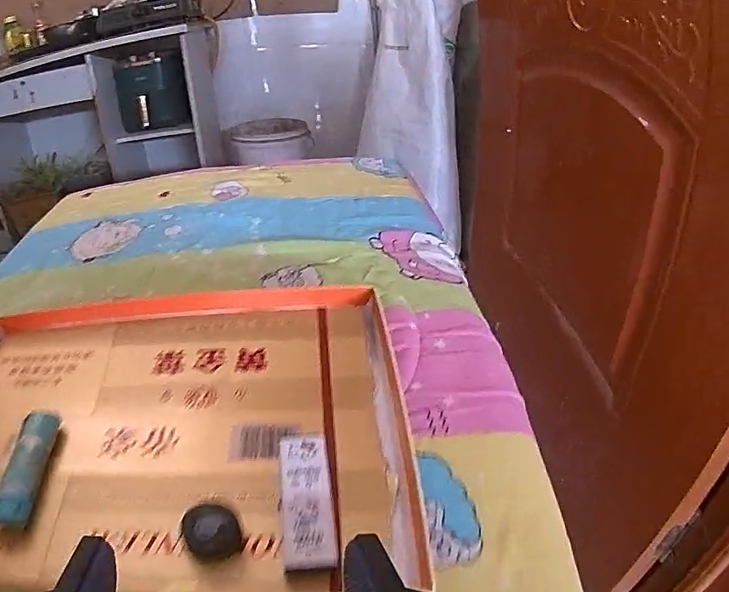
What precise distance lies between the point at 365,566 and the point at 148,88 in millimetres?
1838

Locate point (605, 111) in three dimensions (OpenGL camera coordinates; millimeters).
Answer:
(335, 260, -626)

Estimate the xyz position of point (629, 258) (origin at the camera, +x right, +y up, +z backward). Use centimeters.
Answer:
(34.8, 6.5, -62.1)

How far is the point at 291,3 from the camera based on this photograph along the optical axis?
1842mm

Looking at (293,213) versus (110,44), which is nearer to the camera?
(293,213)

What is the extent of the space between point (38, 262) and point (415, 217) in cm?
41.3

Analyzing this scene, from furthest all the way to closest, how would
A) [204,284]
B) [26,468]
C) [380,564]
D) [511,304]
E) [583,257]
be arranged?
[511,304]
[583,257]
[204,284]
[26,468]
[380,564]

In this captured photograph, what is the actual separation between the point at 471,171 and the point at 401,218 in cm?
101.7

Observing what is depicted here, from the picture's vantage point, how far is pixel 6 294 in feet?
1.430

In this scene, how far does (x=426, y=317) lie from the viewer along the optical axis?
0.393m

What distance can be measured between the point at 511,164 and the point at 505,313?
298 mm

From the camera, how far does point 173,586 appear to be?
19.8 centimetres

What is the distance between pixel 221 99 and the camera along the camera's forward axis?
1.974 metres

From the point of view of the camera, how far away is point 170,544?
217 millimetres

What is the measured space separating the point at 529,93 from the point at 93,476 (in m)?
0.871

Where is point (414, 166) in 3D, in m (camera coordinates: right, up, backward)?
(0.156, 0.379, -1.501)

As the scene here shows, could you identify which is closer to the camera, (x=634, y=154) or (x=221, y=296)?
(x=221, y=296)

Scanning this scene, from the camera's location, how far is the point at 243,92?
1.976 metres

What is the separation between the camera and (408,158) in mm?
1505

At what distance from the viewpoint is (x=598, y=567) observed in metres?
0.644

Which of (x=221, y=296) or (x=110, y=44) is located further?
(x=110, y=44)

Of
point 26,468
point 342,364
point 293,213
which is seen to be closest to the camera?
point 26,468

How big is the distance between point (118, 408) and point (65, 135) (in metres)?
1.908
